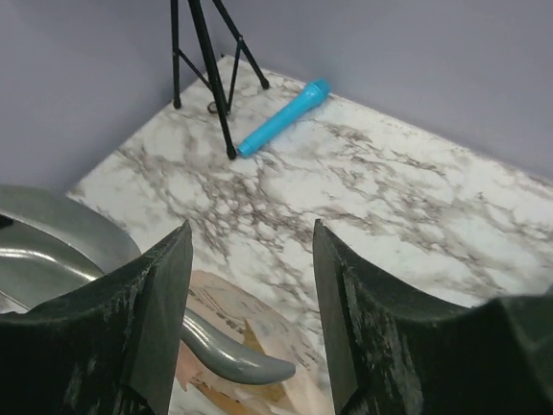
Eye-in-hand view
Input: gripper pushed 0.0098 m where it points... still short of the silver metal scoop near (x=50, y=228)?
Output: yes
Input: Give me the side offset to the silver metal scoop near (x=50, y=228), measured from the fingertips.
Output: 0.10 m left
